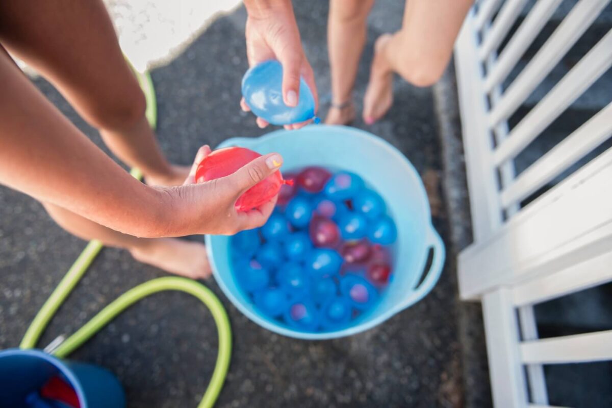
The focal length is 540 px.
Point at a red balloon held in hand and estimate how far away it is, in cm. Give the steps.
Pixel: (230, 165)
Edge pixels: (205, 158), (277, 193)
Span in the image = sqrt((277 - 205)^2 + (193 - 158)^2) = 80 px
Real span ≈ 9.4 cm
Distance = focal length * real span / span in the image = 540 * 9.4 / 80 = 63.5 cm
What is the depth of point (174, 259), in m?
0.920
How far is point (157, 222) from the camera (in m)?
0.535
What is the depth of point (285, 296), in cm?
88.9
